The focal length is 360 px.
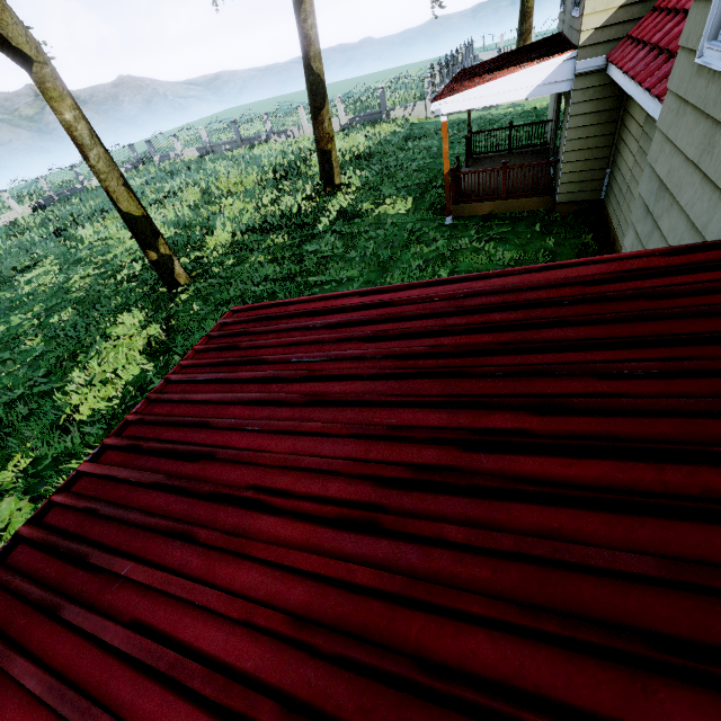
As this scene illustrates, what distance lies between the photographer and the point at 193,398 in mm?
2154

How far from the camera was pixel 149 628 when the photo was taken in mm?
1196

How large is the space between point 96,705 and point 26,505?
723 cm

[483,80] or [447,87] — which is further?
[447,87]

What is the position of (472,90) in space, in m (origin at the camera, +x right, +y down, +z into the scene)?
(2.72, -6.55, 8.75)

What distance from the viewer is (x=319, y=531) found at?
1253mm

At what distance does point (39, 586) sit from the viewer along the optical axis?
1.46m

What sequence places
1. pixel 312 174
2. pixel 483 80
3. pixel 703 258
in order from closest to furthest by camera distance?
pixel 703 258 → pixel 483 80 → pixel 312 174

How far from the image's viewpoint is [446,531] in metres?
1.09

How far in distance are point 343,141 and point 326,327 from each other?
24.5 m

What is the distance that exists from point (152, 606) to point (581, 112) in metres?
11.3

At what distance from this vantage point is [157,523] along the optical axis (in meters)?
1.50

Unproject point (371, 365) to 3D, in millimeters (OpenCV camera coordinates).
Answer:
(55, 26, 1855)

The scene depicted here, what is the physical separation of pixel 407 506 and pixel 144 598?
99cm

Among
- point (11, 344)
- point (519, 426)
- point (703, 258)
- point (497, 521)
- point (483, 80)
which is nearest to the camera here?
point (497, 521)

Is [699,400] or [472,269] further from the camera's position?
[472,269]

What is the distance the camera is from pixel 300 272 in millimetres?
10750

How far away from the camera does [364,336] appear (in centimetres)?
205

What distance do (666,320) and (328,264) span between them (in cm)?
995

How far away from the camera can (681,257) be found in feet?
5.53

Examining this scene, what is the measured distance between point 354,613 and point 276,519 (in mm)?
455

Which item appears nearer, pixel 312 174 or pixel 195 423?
pixel 195 423

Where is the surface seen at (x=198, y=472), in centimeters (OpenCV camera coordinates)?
(-76, 52, 168)
